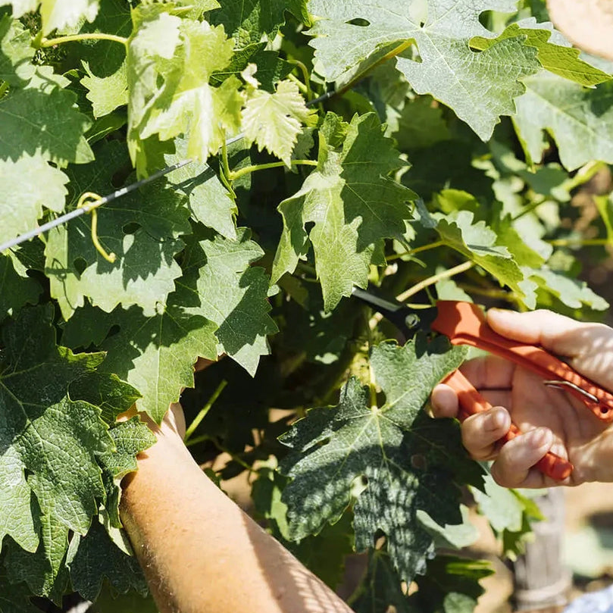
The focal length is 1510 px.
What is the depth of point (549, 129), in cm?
101.7
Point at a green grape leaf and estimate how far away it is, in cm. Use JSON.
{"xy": [380, 457], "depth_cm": 90.9}
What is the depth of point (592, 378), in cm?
95.5
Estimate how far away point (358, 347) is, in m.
0.998
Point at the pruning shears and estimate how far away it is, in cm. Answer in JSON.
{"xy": [489, 341], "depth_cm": 95.2}
